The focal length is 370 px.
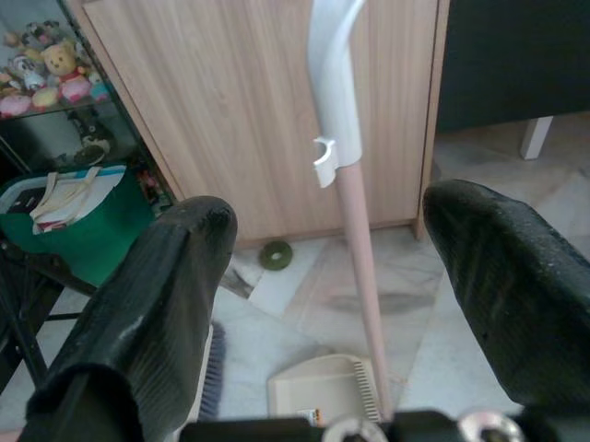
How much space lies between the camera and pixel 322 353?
2.762 feet

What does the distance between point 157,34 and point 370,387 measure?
72.6 cm

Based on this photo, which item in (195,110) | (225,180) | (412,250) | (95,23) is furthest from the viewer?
(412,250)

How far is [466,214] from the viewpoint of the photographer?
0.081 metres

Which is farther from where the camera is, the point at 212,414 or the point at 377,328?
the point at 212,414

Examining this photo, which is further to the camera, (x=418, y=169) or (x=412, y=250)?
(x=412, y=250)

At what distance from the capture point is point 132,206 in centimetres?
102.6

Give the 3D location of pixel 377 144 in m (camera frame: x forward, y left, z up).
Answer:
(0.767, -0.175, 0.156)

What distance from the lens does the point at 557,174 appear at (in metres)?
1.069

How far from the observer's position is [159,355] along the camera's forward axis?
6.4 cm

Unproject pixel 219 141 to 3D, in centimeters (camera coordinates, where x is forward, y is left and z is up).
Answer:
(76.9, 15.0, 16.2)

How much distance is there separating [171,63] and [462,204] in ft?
2.222

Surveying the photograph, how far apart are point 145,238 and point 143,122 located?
744 millimetres

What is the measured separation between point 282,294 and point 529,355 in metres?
0.920

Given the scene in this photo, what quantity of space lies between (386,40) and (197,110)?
0.366 metres

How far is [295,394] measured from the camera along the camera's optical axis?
2.557 feet

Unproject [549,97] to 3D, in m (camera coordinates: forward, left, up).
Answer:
(0.858, -0.601, 0.287)

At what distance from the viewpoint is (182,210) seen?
8.3 centimetres

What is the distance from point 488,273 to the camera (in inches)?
2.92

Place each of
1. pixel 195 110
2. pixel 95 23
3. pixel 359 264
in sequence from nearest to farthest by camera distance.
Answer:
pixel 359 264
pixel 95 23
pixel 195 110

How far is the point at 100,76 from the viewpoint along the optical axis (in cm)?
96.3

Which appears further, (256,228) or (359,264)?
(256,228)

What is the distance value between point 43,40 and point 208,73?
759 mm
